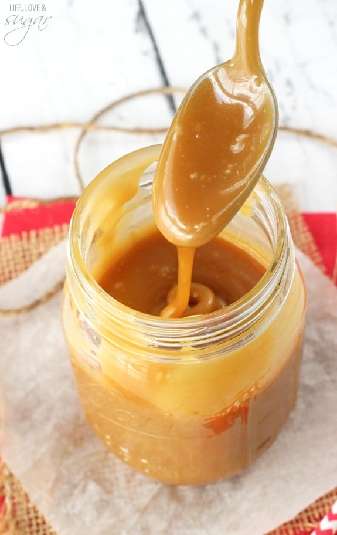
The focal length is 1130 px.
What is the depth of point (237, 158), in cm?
35.3
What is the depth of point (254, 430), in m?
0.40
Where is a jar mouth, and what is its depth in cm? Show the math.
Pixel: (189, 324)
Edges: (68, 257), (289, 280)
Apparent span = √((289 - 68)² + (280 - 257)²) = 222 px
Real span ≈ 7.2 cm
Distance = focal length · real span / apparent span = 1130 · 7.2 / 222 = 36.6 cm
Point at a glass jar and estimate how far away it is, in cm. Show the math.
Pixel: (187, 359)
Edges: (123, 157), (224, 476)
Apparent span = √((224 - 123)² + (476 - 157)²) = 335 px
Real span ≈ 11.3 cm
Distance = focal length · real span / apparent span = 1130 · 11.3 / 335 = 38.1 cm
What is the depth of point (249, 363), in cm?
37.2
